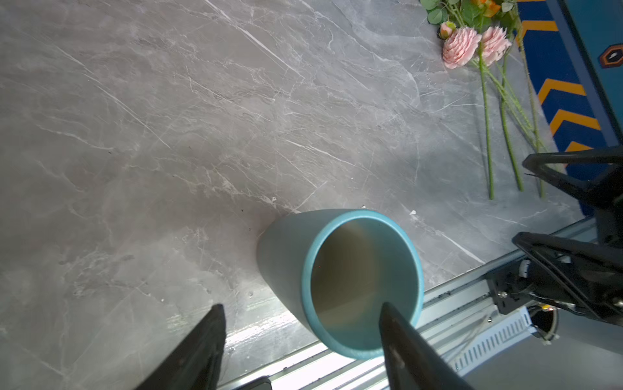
1. Determine whether pixel (181, 20) is positioned at a distance of less than 500 millimetres from the camera.
yep
2. Less than 700 millimetres from the camera: is that where pixel (323, 69) is?
yep
3. Give me the depth of pixel (51, 264).
roughly 249 millimetres
4. Tell me whether pixel (391, 342) is closer to the camera than pixel (250, 175).
yep
5. What distance separates pixel (250, 175) from pixel (181, 20)?
roughly 253 millimetres
6. How far into the scene is pixel (131, 36), counting from the camera?
roughly 316 millimetres
7. Work out how far pixel (304, 102) is from the camera's viewpoint.
roughly 371 millimetres
